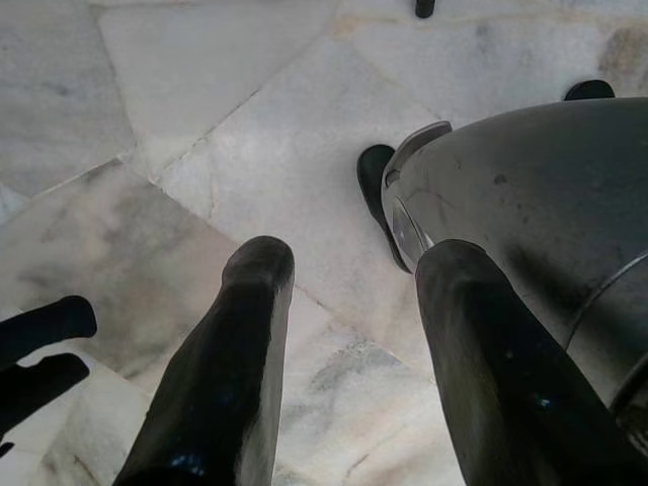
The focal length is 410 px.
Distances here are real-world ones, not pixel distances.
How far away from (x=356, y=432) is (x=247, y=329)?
2.200ft

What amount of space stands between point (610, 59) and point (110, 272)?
2.522ft

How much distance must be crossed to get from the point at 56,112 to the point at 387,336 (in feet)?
1.914

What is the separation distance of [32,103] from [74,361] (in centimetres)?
40.6

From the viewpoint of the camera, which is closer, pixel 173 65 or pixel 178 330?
pixel 173 65

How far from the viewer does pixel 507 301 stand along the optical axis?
0.070 metres

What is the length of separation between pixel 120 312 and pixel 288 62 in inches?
17.84

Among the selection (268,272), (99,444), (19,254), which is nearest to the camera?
(268,272)

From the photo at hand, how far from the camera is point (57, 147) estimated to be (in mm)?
576

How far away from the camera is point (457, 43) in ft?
1.731

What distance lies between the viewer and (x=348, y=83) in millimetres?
544

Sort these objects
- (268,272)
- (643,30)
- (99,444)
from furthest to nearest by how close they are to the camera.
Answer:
(99,444), (643,30), (268,272)

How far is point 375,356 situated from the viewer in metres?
0.630

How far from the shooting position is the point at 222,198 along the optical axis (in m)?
0.584

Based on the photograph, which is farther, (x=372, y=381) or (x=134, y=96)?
(x=372, y=381)

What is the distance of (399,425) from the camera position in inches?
25.81

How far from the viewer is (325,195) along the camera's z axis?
1.897 ft

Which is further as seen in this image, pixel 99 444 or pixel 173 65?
pixel 99 444

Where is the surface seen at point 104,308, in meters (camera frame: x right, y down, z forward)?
(-0.345, 0.101, 0.627)

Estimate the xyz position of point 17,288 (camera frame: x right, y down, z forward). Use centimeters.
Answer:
(-48.3, 6.9, 62.6)

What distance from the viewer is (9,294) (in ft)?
2.061

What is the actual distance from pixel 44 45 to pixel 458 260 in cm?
67.7

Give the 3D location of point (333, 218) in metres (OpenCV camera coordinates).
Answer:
(0.013, -0.037, 0.585)
